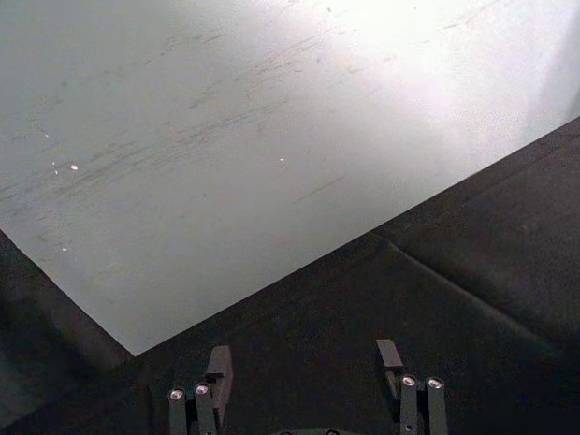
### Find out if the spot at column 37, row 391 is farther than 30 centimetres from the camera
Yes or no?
Yes

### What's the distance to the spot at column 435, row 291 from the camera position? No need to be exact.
About 34 centimetres

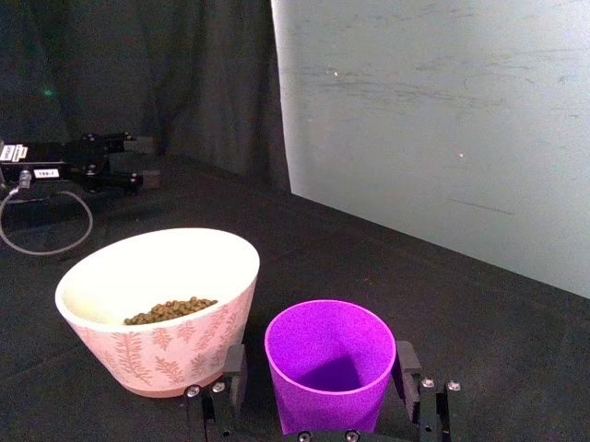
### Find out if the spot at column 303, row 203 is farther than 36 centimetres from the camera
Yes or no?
Yes

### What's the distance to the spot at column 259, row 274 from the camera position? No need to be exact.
About 40 centimetres

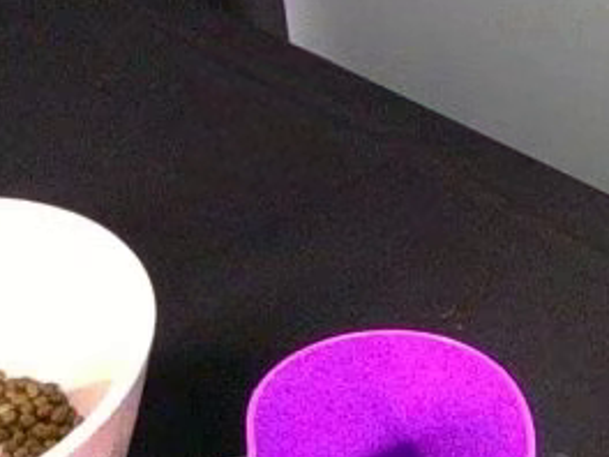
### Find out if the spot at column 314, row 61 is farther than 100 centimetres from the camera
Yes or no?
No

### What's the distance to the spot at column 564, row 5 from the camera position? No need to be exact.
About 75 centimetres

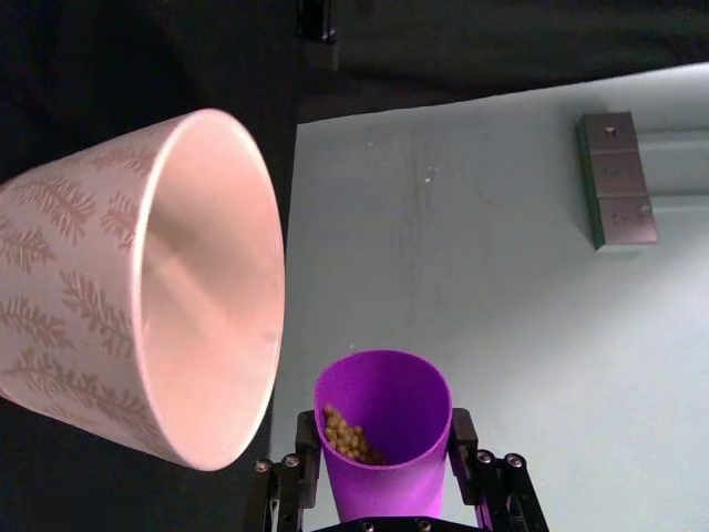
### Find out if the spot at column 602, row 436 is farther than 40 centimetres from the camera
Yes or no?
Yes

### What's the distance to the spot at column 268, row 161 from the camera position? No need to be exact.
About 45 centimetres

